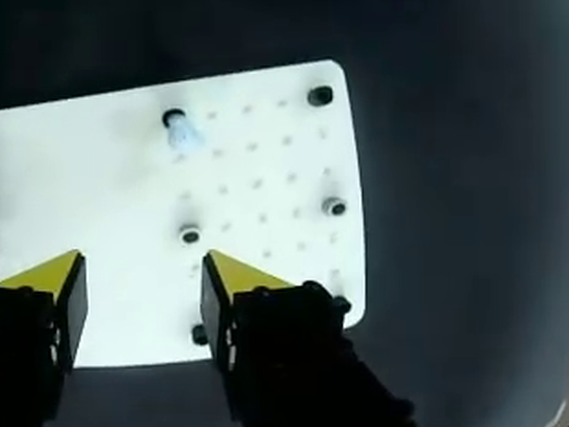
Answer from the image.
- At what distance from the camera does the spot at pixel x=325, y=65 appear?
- 0.209 m
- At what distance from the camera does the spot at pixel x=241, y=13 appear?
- 0.197 m
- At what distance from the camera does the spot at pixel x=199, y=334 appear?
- 0.208 m
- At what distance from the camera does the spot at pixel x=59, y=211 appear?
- 0.183 m
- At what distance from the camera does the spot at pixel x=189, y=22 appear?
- 0.190 m
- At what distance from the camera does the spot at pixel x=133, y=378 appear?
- 0.216 m
